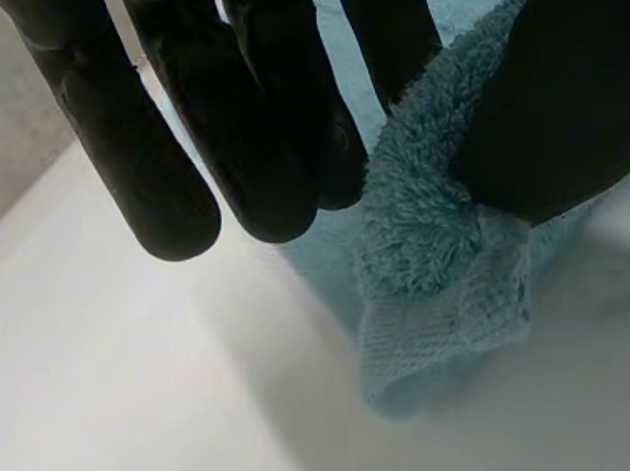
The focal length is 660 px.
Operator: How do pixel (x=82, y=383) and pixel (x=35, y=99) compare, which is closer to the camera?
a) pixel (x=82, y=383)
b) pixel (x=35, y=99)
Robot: a)
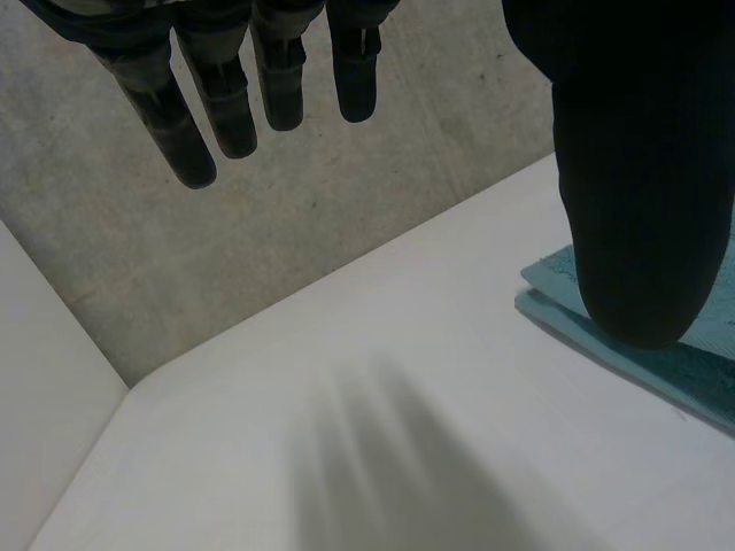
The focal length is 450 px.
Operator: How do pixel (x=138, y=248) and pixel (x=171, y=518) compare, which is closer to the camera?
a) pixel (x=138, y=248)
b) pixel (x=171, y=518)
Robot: b)
